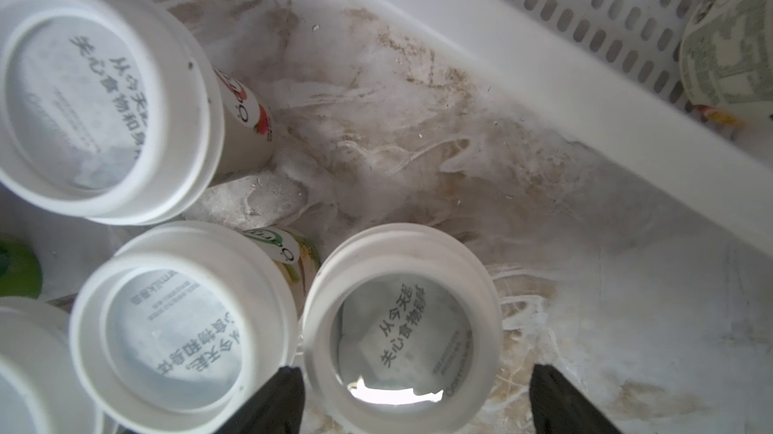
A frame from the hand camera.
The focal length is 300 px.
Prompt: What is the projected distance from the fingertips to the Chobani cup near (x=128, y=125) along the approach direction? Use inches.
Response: 1.5 inches.

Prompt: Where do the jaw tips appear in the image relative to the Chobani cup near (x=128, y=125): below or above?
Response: Below.

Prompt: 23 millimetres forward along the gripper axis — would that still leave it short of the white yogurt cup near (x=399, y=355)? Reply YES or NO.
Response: NO.

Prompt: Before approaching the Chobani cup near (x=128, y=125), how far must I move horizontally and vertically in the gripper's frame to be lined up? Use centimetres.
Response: Left by 10.0 centimetres; up by 6.7 centimetres.

